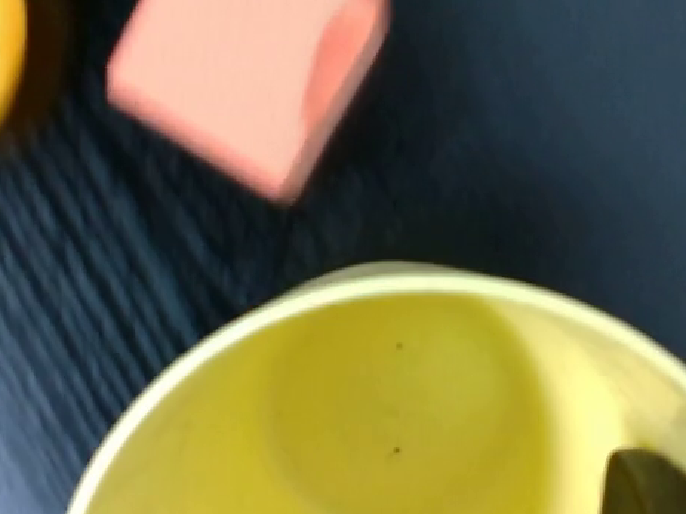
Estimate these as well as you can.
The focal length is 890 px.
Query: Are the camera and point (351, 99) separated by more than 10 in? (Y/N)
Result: N
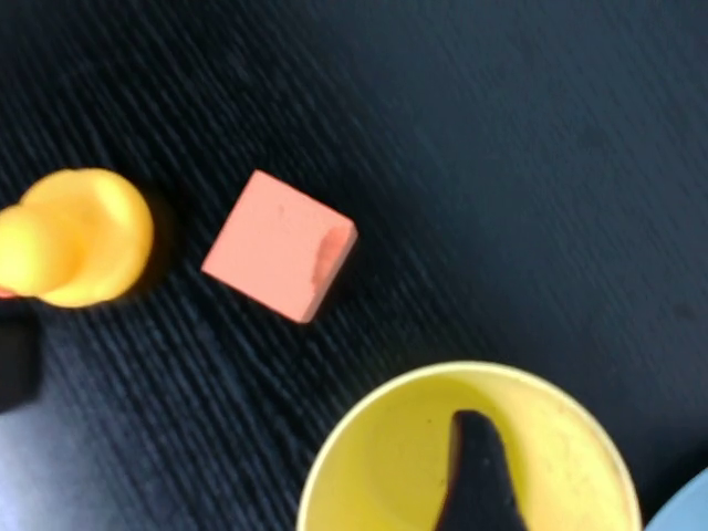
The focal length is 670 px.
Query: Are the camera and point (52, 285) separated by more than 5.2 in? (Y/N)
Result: Y
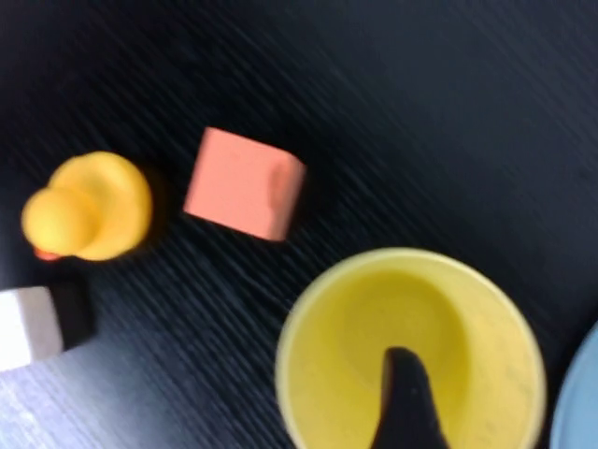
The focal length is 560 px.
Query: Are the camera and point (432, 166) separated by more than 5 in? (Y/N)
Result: Y
